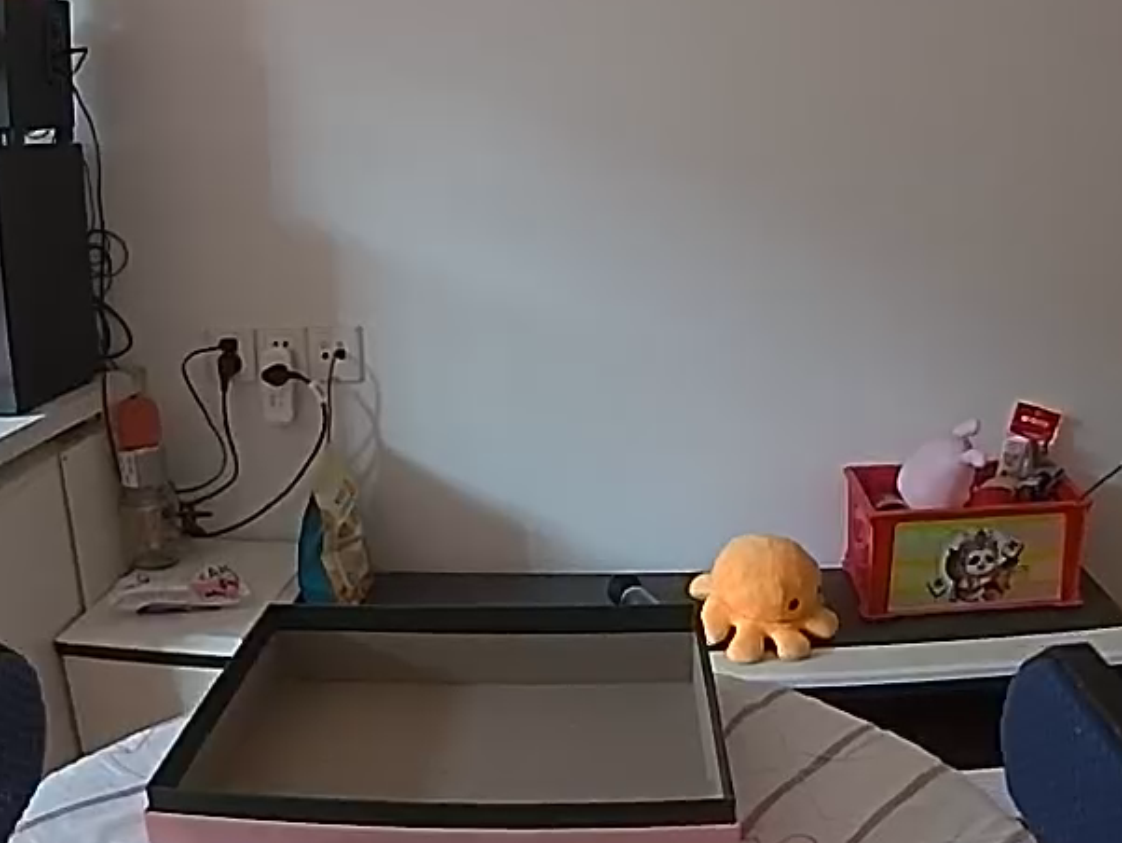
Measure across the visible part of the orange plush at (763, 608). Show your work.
Physical span ≈ 17.0 cm
Edges: (738, 536), (781, 659)
Apparent span = √((781 − 738)² + (659 − 536)²) = 130 px
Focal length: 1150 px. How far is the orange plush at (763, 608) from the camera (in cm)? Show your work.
Distance = focal length × physical span ÷ apparent span = 1150 × 17.0 ÷ 130 = 150.4 cm
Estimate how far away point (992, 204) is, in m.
1.610
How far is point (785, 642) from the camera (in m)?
1.404
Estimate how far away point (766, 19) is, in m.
1.614
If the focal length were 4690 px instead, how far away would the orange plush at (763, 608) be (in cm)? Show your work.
Distance = focal length × physical span ÷ apparent span = 4690 × 17.0 ÷ 130 = 613.3 cm
